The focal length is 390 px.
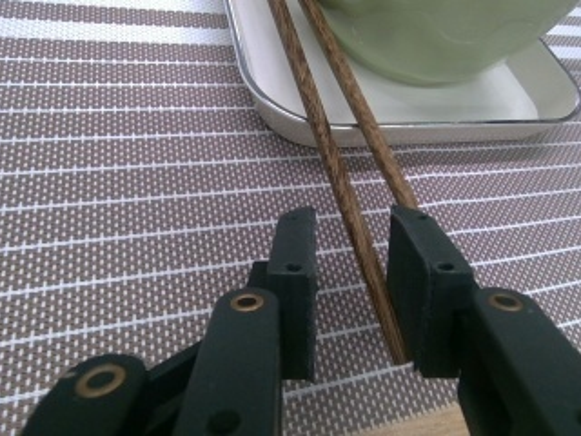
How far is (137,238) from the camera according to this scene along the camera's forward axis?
0.116m

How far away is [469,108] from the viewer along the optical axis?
0.566 ft

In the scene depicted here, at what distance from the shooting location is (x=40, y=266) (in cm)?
10.7

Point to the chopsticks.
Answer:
[334,157]

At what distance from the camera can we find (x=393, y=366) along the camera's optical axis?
110 mm

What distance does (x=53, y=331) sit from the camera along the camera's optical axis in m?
0.099

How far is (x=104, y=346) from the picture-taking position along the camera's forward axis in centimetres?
10.0

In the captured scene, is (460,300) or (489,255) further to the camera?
(489,255)

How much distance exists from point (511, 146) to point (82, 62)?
177 millimetres

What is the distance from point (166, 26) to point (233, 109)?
0.175 feet

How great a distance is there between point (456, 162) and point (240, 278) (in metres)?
0.101

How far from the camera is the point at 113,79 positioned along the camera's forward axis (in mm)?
146

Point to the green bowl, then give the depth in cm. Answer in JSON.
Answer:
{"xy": [445, 35], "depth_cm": 13.4}

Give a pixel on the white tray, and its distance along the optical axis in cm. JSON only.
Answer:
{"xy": [434, 124], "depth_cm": 13.8}

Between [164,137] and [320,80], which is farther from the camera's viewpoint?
[320,80]

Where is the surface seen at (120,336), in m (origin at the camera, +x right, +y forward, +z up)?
(-0.043, 0.101, -0.030)

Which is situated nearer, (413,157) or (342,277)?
(342,277)

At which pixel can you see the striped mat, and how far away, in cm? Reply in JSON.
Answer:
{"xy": [64, 182], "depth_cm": 12.1}

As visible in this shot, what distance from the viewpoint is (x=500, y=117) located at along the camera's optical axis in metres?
0.173

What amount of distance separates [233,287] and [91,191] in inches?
2.06

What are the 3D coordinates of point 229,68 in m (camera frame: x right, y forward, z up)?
(-0.025, 0.161, 0.061)
